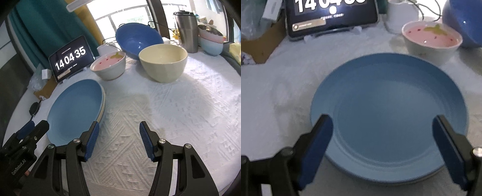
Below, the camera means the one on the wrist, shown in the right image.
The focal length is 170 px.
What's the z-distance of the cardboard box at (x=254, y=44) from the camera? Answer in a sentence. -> The cardboard box at (x=254, y=44) appears at a camera distance of 12.5 in.
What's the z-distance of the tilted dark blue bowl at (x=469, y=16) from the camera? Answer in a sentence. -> The tilted dark blue bowl at (x=469, y=16) appears at a camera distance of 13.4 in.
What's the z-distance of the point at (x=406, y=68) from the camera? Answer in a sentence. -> The point at (x=406, y=68) appears at a camera distance of 10.2 in.
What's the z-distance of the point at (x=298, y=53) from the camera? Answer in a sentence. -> The point at (x=298, y=53) appears at a camera distance of 14.8 in.
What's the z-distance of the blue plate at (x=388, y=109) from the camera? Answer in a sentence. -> The blue plate at (x=388, y=109) appears at a camera distance of 9.3 in.
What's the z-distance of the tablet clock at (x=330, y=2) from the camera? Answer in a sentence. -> The tablet clock at (x=330, y=2) appears at a camera distance of 15.4 in.
